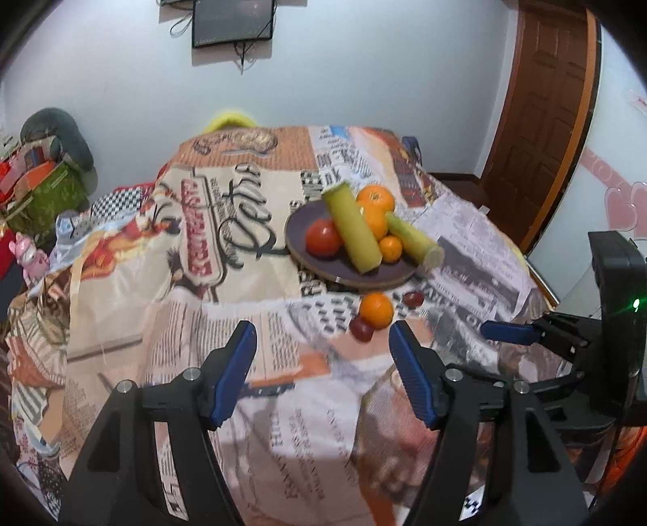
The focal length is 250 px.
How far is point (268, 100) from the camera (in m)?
1.107
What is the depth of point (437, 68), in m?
1.168
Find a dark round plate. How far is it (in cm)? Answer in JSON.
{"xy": [338, 269], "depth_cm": 30.9}
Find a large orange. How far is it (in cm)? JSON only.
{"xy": [376, 194], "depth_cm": 36.7}
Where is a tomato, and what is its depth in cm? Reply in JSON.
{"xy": [324, 242], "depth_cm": 29.9}
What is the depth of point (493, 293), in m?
0.303
